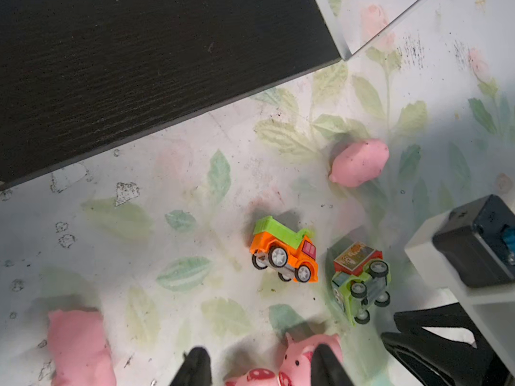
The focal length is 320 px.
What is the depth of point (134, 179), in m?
0.208
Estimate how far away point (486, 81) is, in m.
0.391
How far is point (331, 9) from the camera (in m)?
0.303
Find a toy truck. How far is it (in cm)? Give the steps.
Pixel: (281, 248)
Opposite edges: (253, 239), (316, 263)
Size in the image = sqrt((316 - 253)**2 + (263 - 239)**2) = 67 px
Real size ~ 4.6 cm
Distance from the camera = focal length * real size / size in the image = 320 * 4.6 / 67 = 22.0 cm
